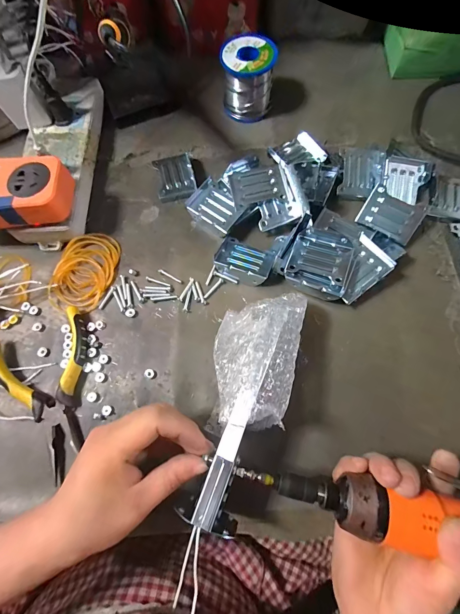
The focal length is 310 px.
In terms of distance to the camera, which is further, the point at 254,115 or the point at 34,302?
the point at 254,115

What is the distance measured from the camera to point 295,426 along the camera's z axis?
0.278 m

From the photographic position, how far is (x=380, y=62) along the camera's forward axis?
41.9cm

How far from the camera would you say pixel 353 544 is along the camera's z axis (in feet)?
0.715

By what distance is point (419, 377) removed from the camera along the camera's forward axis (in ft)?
0.952

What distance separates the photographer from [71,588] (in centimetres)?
29.7

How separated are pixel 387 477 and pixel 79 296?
31.6 cm

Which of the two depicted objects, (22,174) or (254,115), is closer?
(22,174)

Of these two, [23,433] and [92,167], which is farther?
[92,167]

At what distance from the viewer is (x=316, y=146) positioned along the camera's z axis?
375 millimetres

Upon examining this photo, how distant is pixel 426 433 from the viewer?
27.8 cm

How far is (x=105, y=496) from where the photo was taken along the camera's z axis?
193mm

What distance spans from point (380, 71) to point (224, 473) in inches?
20.44

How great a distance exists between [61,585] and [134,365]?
0.231 meters

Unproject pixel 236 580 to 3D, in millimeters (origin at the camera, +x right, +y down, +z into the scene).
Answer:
(6, 289, 325)

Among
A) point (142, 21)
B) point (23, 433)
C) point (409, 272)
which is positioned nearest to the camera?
point (23, 433)

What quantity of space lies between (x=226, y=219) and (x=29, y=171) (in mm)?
199

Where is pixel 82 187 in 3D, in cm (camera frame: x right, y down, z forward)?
(-16.6, -13.5, 34.6)

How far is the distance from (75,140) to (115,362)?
266mm

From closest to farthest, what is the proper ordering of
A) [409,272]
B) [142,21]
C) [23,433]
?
[23,433]
[409,272]
[142,21]

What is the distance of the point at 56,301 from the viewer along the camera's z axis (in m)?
0.325

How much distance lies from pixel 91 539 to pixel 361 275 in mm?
300

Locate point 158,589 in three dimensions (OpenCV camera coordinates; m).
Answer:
(-0.066, 0.260, 0.284)
